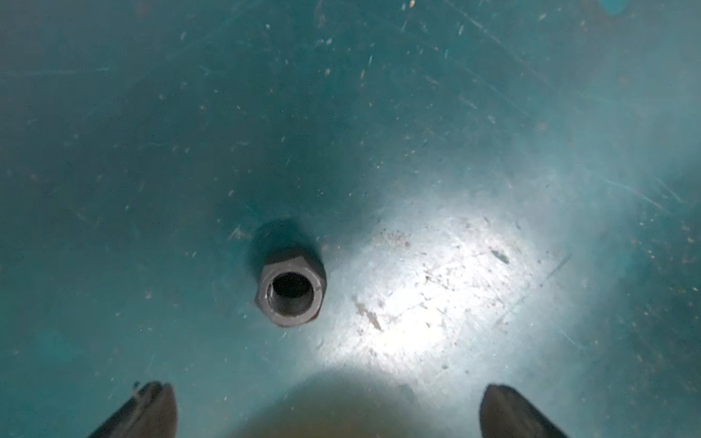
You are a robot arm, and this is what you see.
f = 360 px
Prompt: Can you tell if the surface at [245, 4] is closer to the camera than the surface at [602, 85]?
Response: Yes.

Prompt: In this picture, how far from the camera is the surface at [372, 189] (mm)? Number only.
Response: 132

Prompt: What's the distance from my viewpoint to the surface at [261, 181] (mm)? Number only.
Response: 126

